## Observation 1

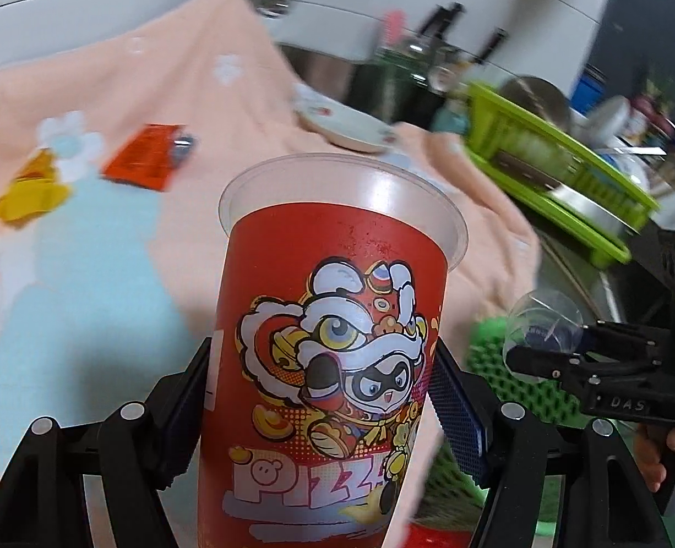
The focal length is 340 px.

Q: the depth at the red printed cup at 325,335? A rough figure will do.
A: About 76 millimetres from the camera.
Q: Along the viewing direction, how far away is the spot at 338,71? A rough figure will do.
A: Estimated at 609 millimetres.
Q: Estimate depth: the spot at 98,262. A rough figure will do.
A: Estimated at 234 millimetres.
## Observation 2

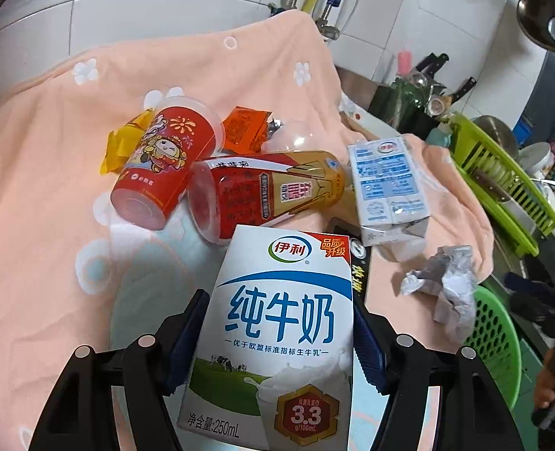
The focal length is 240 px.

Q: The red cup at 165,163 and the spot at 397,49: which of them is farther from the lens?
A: The spot at 397,49 is further.
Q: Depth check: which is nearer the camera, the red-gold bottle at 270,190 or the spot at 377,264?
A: Closer: the red-gold bottle at 270,190
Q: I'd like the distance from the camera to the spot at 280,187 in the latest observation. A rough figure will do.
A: About 183 millimetres from the camera.
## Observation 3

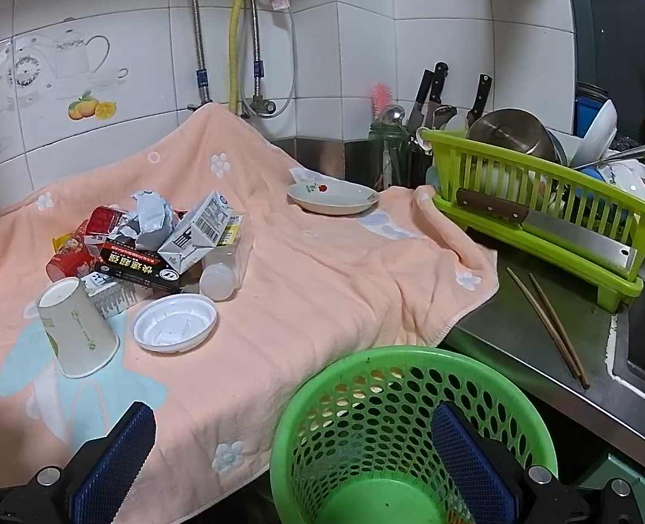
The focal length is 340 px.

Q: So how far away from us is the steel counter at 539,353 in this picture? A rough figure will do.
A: The depth is 314 millimetres.
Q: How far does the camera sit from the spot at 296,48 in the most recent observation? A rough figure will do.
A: That's 747 millimetres.
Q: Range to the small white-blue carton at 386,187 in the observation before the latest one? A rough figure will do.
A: Depth: 200 millimetres.
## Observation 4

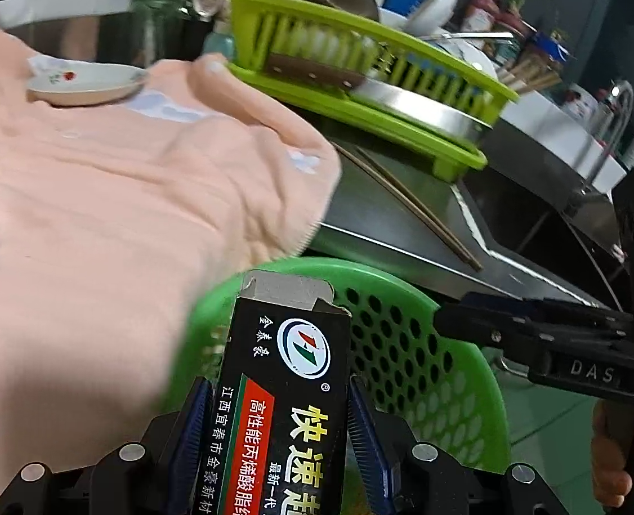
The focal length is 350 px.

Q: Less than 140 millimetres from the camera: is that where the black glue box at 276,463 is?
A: yes
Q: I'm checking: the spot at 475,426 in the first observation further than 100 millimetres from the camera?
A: no
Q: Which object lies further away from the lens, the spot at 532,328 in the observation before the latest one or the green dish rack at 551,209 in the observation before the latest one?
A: The green dish rack at 551,209 in the observation before the latest one, I'd say.
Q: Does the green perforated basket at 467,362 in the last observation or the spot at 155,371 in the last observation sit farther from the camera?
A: I think the green perforated basket at 467,362 in the last observation.
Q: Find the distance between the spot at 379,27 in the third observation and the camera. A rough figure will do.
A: 729 millimetres from the camera.
